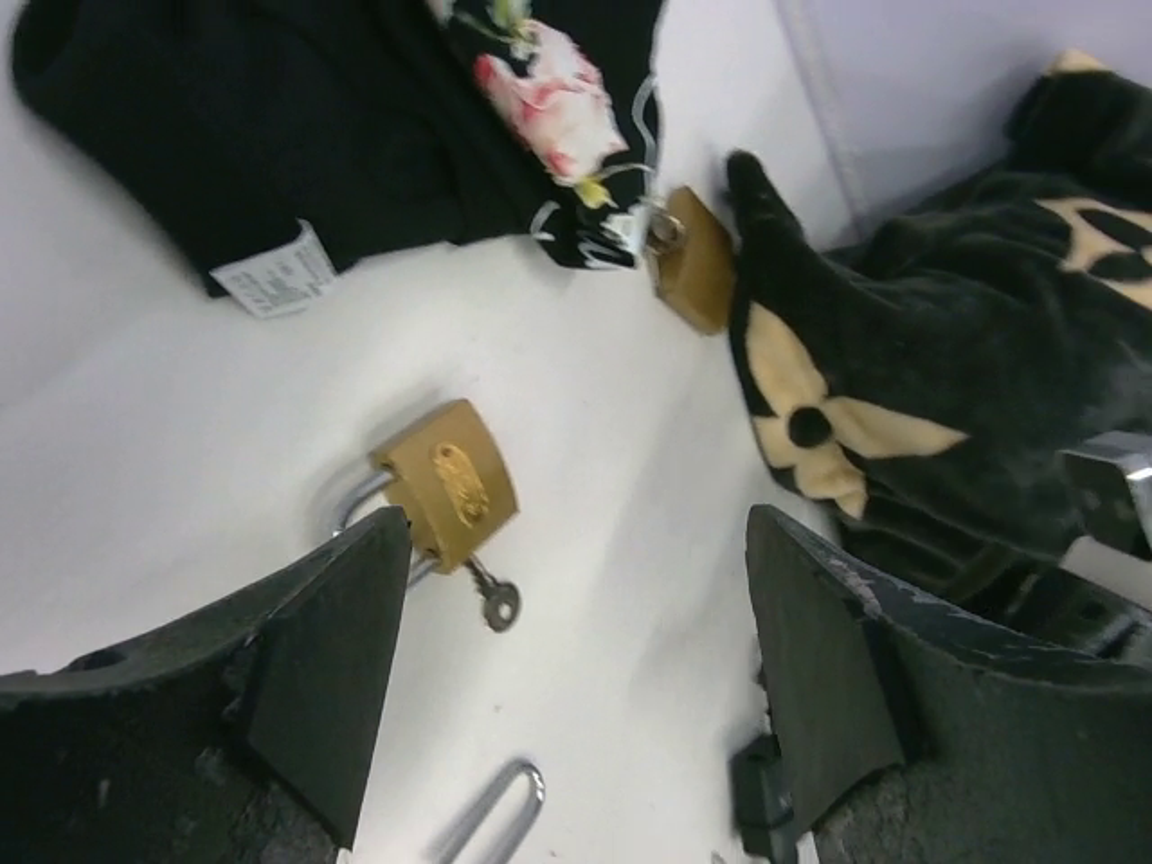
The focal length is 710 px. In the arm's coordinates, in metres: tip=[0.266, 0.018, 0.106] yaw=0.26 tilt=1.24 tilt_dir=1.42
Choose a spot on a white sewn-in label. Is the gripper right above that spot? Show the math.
White sewn-in label: at (274, 270)
Where the gripper would land: (325, 531)
Offset right in the picture ≈ -0.033 m
Offset up in the picture ≈ 0.068 m
Picture right, in the arm's axes = (cos(yaw), sin(yaw)) = (cos(0.26), sin(0.26)) = (0.966, 0.257)
Picture up, in the arm's axes = (-sin(yaw), cos(yaw)) = (-0.257, 0.966)
Move = offset right × picture right + offset up × picture up = -0.033 × (0.966, 0.257) + 0.068 × (-0.257, 0.966) = (-0.049, 0.057) m
New position = tip + move = (0.266, 0.018) + (-0.049, 0.057) = (0.217, 0.075) m
Length of the move = √((-0.049)² + 0.057²) = 0.075 m
Lined up (within 0.02 m)? 0.075 ≥ 0.02, so no
